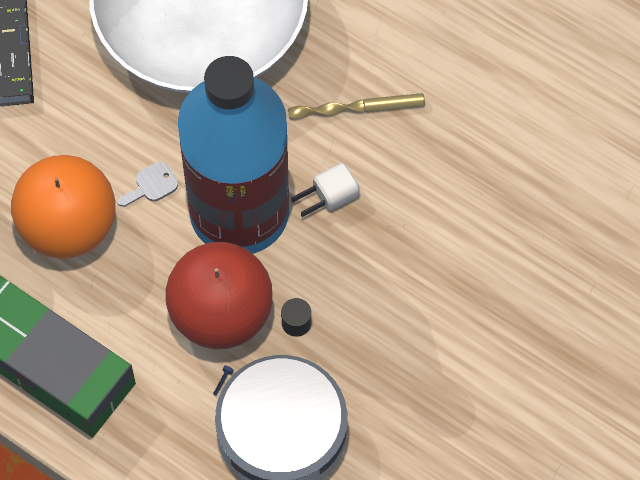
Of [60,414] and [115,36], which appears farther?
[115,36]

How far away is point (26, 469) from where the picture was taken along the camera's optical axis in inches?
83.80

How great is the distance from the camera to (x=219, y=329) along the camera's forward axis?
1.371 m

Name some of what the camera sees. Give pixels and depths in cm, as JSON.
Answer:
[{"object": "bottle", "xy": [235, 157], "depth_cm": 132.0}, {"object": "can", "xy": [281, 420], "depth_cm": 136.1}]

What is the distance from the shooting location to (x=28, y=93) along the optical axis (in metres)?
1.481

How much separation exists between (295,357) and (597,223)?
23.6cm

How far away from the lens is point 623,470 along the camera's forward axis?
1.385 m

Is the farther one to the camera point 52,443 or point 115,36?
point 115,36

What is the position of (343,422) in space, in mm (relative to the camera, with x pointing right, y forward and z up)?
(15, 1363, -117)

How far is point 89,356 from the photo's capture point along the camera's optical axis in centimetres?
137.7

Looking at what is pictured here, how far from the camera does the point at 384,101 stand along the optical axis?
1.485m

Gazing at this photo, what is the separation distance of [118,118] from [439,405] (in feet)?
1.002

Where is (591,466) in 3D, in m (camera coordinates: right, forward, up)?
(0.177, 1.386, -0.147)

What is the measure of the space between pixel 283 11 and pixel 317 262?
7.42 inches

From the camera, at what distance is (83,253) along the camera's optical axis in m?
1.420

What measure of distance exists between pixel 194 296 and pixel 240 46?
8.81 inches

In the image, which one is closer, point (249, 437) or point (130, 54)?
point (249, 437)

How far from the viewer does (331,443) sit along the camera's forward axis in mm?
1355
